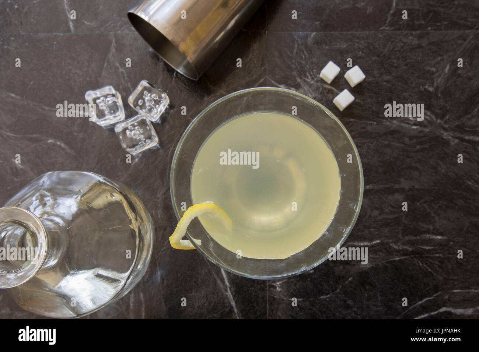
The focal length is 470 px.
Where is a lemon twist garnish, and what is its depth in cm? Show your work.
Pixel: (190, 217)
Edge pixels: (169, 240), (221, 208)
Span in pixels = sqrt((221 - 169)^2 + (240 - 208)^2) = 61 px
Actual span ≈ 3.7 cm
Depth = focal length * actual span / span in pixels = 470 * 3.7 / 61 = 28.5 cm
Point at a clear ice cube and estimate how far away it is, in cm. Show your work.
Pixel: (136, 134)
Edge pixels: (115, 127), (157, 141)
Span in pixels = sqrt((157 - 115)^2 + (141 - 127)^2) = 44 px
Actual span ≈ 3.2 cm
Depth = focal length * actual span / span in pixels = 470 * 3.2 / 44 = 34.2 cm
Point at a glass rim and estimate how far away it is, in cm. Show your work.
Pixel: (296, 95)
Edge pixels: (202, 109), (339, 246)
Span in pixels = sqrt((339 - 202)^2 + (246 - 109)^2) = 194 px
Actual span ≈ 11.9 cm
Depth = focal length * actual span / span in pixels = 470 * 11.9 / 194 = 28.8 cm
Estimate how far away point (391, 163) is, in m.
0.34
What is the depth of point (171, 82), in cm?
34.5
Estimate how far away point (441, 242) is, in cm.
34.2
